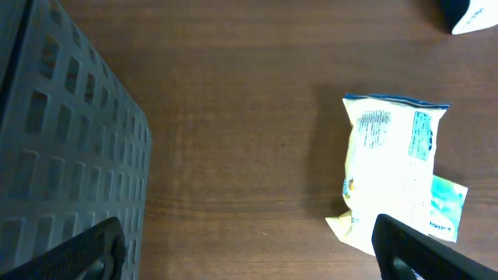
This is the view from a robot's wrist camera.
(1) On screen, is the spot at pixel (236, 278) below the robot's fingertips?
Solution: Yes.
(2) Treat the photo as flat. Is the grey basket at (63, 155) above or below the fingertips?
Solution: In the photo, the grey basket at (63, 155) is above the fingertips.
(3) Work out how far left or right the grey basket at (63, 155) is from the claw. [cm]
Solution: Centering the tool tip on the grey basket at (63, 155) calls for a sideways translation of 12.6 cm to the left.
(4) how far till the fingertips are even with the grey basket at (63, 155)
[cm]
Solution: The grey basket at (63, 155) lies ahead of the gripper tips, along the gripper axis, by 7.7 cm.
